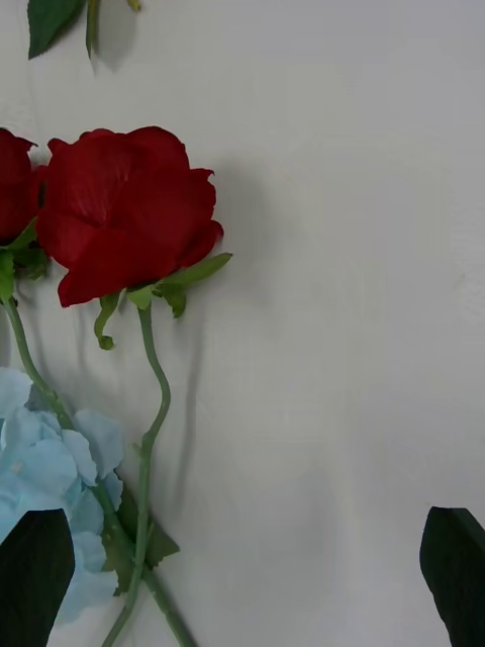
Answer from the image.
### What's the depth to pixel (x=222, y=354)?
Approx. 0.208 m.

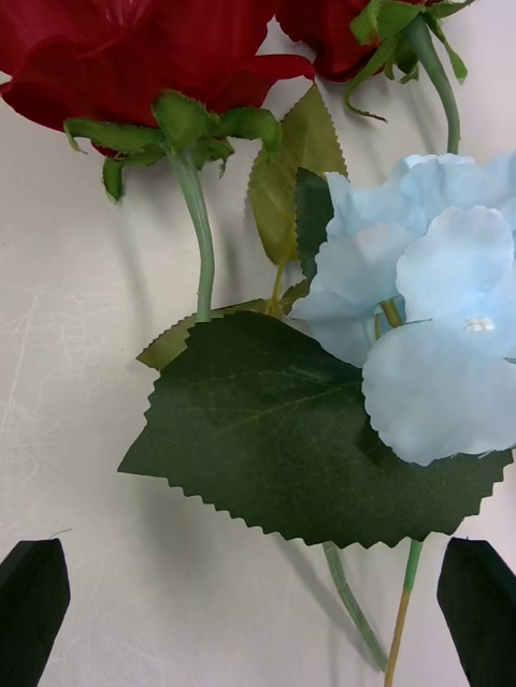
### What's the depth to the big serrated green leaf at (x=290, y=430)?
Approx. 0.107 m.

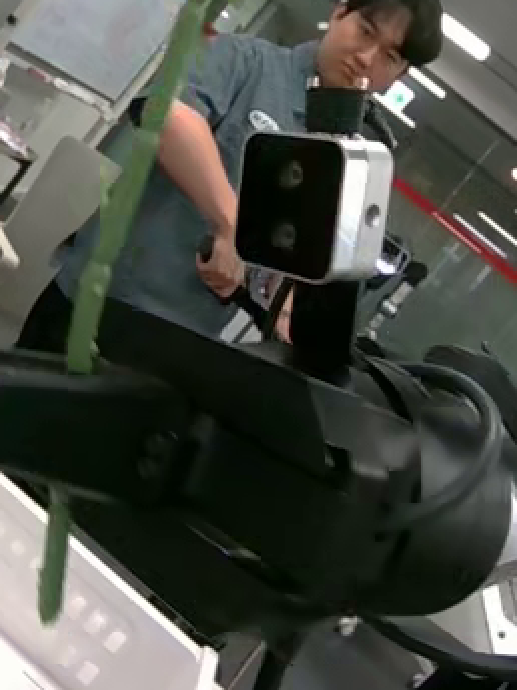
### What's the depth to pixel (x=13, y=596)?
Approx. 0.752 m.

